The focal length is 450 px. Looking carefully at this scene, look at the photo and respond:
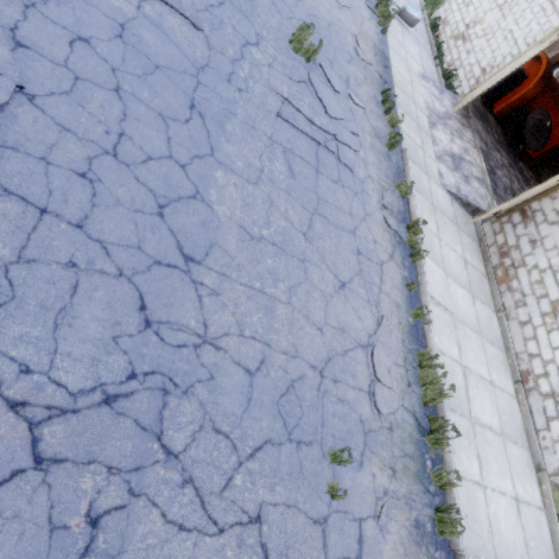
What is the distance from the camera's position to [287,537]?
4166mm

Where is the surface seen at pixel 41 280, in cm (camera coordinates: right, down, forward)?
(-195, 1, 360)

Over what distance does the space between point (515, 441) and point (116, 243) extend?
7.74m

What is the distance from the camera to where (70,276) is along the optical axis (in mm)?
3780

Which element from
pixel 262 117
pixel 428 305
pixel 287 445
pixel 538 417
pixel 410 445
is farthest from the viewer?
pixel 538 417

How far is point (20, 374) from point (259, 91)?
5696 mm

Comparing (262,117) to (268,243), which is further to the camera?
(262,117)

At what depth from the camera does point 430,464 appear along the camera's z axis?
6.13 metres

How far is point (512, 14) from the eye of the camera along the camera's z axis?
49.9ft

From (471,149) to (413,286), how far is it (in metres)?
7.76

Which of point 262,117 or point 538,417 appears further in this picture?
point 538,417

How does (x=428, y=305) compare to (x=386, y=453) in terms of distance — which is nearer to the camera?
(x=386, y=453)

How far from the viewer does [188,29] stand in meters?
6.57

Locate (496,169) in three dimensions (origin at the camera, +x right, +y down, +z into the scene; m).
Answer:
(6.83, -3.46, 14.22)

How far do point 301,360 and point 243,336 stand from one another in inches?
34.3

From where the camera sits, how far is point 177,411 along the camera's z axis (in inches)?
155

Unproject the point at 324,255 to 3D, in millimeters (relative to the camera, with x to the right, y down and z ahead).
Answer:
(637, -341, 6501)

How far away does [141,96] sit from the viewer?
5294mm

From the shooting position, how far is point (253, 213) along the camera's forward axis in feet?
19.0

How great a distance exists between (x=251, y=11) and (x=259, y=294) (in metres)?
5.89

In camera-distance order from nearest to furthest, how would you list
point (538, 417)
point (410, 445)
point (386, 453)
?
point (386, 453) < point (410, 445) < point (538, 417)

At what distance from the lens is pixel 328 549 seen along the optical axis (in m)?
4.42

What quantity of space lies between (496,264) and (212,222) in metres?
8.74
